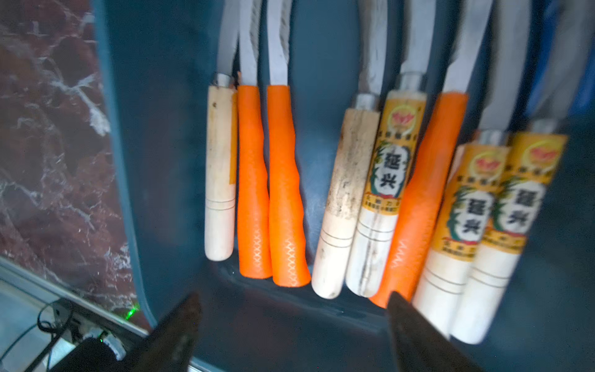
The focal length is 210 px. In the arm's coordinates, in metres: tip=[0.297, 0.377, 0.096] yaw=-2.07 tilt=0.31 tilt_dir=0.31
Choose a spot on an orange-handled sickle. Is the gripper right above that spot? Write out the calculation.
Orange-handled sickle: pixel (286, 208)
Where the gripper would land: (317, 223)
Error right in the image ≈ -0.022 m
Error up in the image ≈ 0.017 m
Image right, in the arm's axes = (cos(yaw), sin(yaw)) = (cos(-2.07), sin(-2.07)) = (-0.479, -0.878)
Image up, in the arm's axes = (-sin(yaw), cos(yaw)) = (0.878, -0.479)
Move = error right × image right + error up × image up = -0.022 × (-0.479, -0.878) + 0.017 × (0.878, -0.479) = (0.025, 0.011) m
Target = tip + move = (0.297, 0.377) + (0.025, 0.011) = (0.322, 0.388) m
Length of the move = √(0.025² + 0.011²) = 0.027 m
Lined up (within 0.02 m)? 0.027 ≥ 0.02, so no
